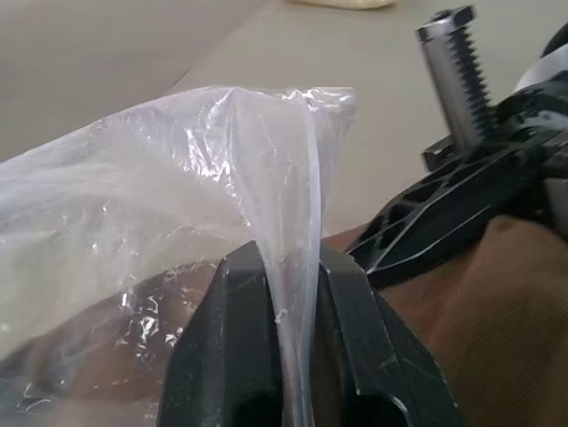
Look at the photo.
**Question:** Range to the spot at (x=535, y=310) (millimetres)?
**Answer:** Roughly 109 millimetres.

**Question:** Tell me if the spot at (x=259, y=310) is beyond 120 millimetres from the camera.
**Answer:** No.

**Question:** Which of the spot at (x=458, y=70) and the spot at (x=279, y=400) is at the front, depth-wise?
**Answer:** The spot at (x=279, y=400).

**Question:** Say the depth of the spot at (x=489, y=249). [millimetres]
**Answer:** Roughly 129 millimetres.

**Question:** Please report the distance between the lens and the spot at (x=308, y=6). [millimetres]
**Answer:** Roughly 466 millimetres.

**Question:** So how far away from us is the spot at (x=486, y=138) in this picture (millimetres)?
**Answer:** Roughly 152 millimetres.

